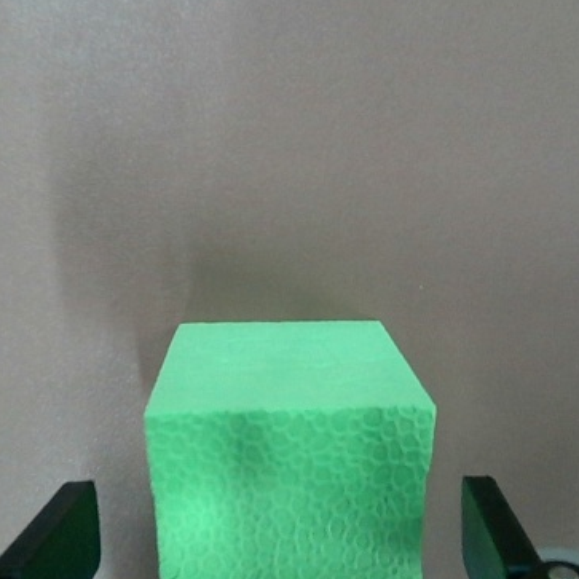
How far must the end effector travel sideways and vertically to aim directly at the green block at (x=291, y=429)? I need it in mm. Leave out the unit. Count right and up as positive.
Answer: (4, 31)
